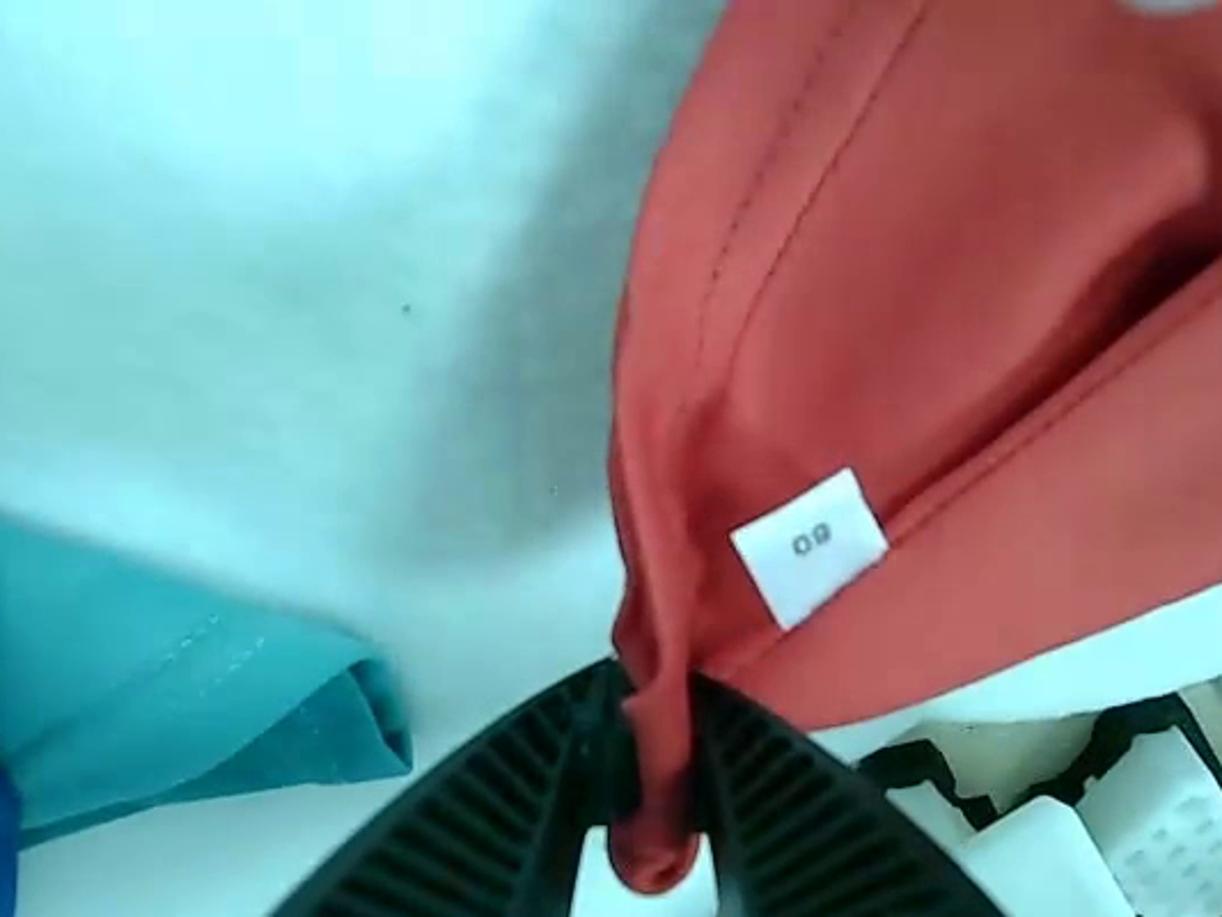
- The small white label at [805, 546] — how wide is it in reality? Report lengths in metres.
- About 0.020 m across.
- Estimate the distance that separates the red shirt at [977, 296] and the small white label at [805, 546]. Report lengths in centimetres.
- Approximately 4.2 cm.
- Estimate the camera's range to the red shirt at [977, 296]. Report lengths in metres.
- The depth is 0.140 m.
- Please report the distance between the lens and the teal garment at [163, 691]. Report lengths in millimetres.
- The depth is 143 mm.
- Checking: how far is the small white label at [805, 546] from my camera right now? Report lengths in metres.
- The camera is 0.152 m from the small white label at [805, 546].
